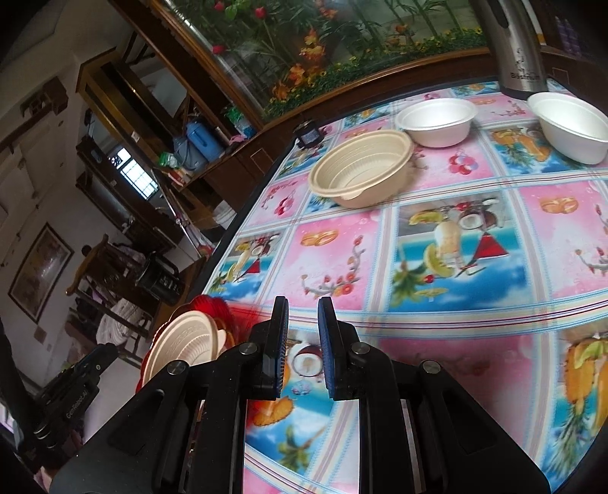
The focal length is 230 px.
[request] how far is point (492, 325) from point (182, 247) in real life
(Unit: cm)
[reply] approx. 335.1 cm
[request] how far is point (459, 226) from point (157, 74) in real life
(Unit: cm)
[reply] approx. 493.1 cm
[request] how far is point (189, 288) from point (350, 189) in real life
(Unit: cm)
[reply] approx. 100.6 cm
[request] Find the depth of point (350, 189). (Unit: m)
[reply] approx. 0.230 m
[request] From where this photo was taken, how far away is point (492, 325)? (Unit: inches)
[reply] approx. 4.6 in
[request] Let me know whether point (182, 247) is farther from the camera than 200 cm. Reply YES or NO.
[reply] YES
